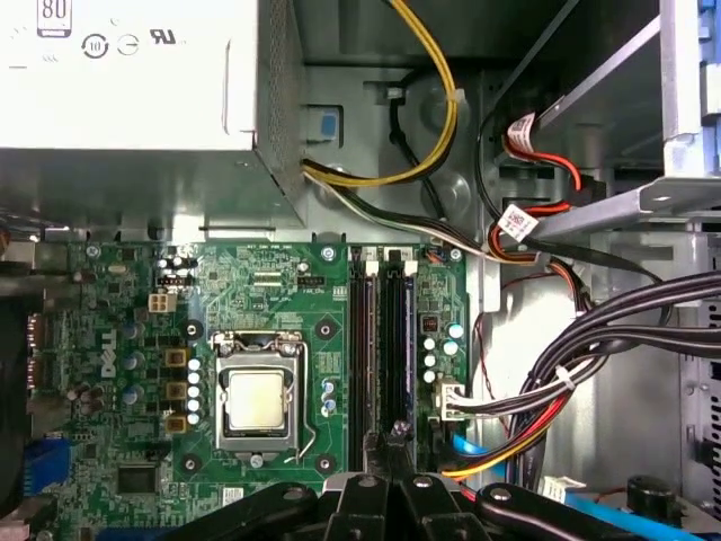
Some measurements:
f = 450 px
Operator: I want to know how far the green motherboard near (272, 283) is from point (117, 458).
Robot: 0.130 m
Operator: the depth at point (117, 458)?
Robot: 0.247 m
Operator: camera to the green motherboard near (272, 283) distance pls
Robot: 0.254 m
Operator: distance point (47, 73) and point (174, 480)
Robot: 0.216 m
